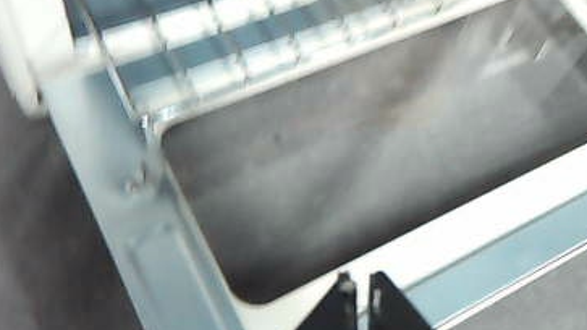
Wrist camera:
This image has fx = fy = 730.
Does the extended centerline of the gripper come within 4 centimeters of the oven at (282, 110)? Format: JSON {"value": false}
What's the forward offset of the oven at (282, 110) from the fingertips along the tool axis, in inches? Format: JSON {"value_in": 9.2}
